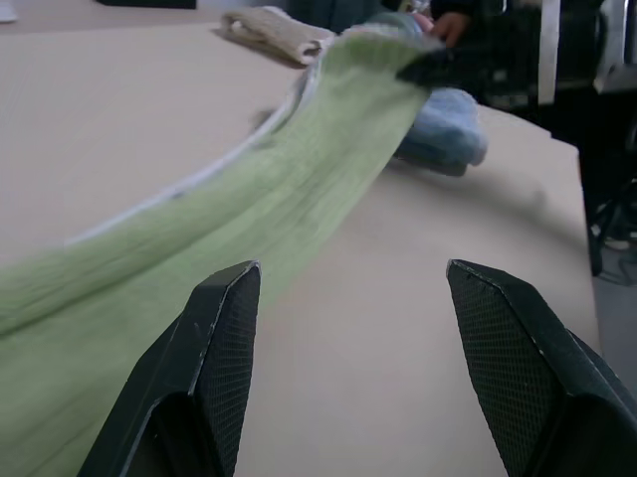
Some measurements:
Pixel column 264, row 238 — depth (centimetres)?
Its depth is about 21.3 centimetres.
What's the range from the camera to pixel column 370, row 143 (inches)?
Pixel column 370, row 143 sits about 11.1 inches away.
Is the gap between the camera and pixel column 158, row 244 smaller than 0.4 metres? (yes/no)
Yes
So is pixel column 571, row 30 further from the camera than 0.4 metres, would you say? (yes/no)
No
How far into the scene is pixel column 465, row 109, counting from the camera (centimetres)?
Its depth is about 41.6 centimetres.
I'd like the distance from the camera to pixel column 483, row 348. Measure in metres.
I'd estimate 0.083 metres.
